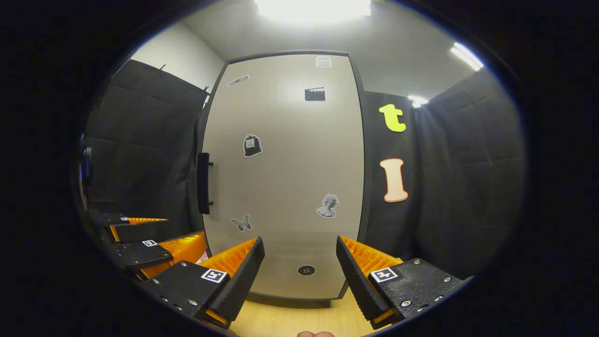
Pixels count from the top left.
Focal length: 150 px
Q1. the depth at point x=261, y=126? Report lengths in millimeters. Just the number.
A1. 299

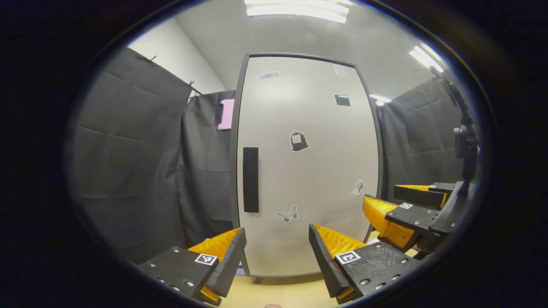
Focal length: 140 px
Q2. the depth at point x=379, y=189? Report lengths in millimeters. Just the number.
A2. 280

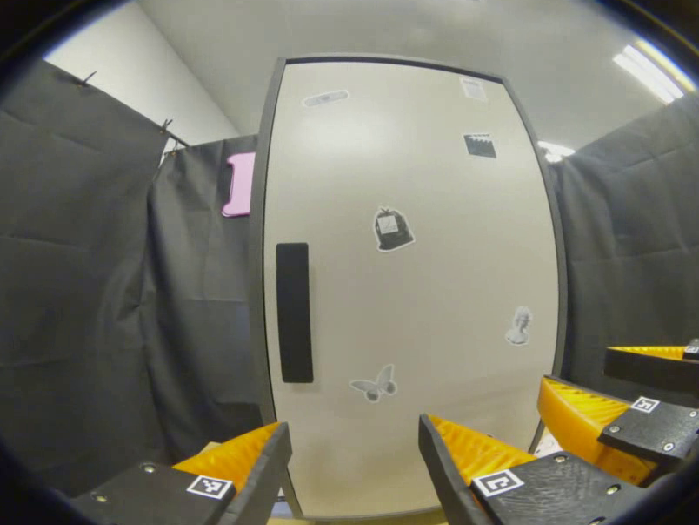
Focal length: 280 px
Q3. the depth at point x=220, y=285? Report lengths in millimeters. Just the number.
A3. 934

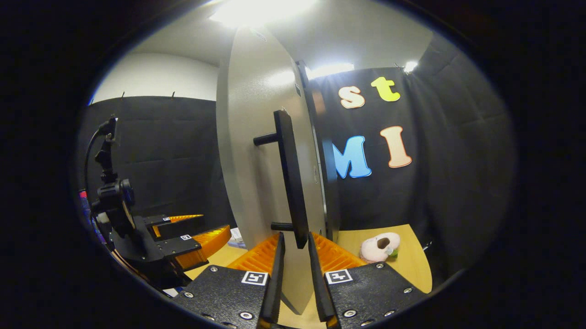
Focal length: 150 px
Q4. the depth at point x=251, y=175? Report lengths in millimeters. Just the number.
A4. 132

